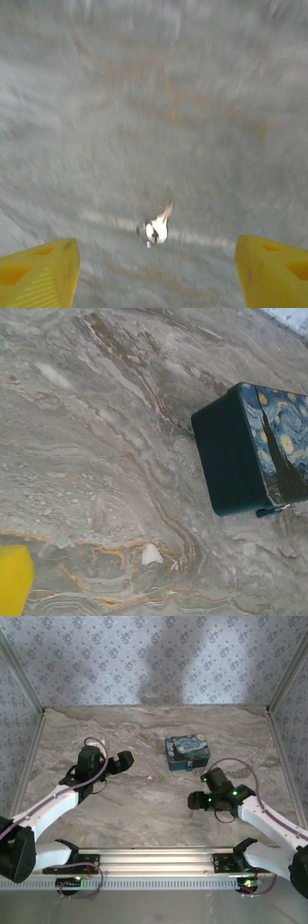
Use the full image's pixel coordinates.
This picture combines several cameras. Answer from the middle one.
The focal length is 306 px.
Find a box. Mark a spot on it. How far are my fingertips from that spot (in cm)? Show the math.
Where the fingertips would meet: at (180, 562), depth ~ 9.3 cm
Box: at (266, 451), depth ~ 29.7 cm
Forward = object depth - fingertip depth = 29.7 - 9.3 = 20.4 cm
Right of the fingertips ~ 8.7 cm
Down from the fingertips ~ -3.1 cm
Straight-line distance = sqrt(forward**2 + right**2 + down**2) = sqrt(20.4**2 + 8.7**2 + (-3.1)**2) = 22.4 cm
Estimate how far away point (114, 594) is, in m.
0.24
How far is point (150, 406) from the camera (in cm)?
32.5
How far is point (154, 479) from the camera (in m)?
0.30
